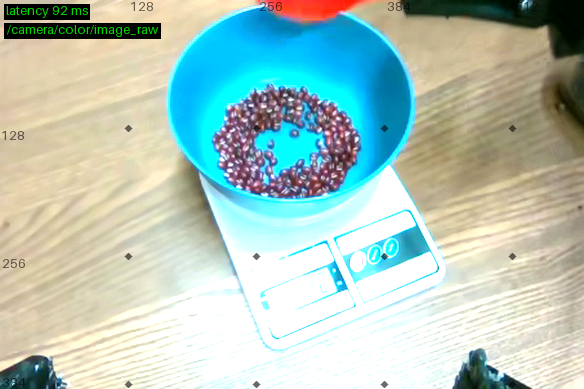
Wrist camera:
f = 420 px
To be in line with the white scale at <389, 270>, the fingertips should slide 0.10 m right.
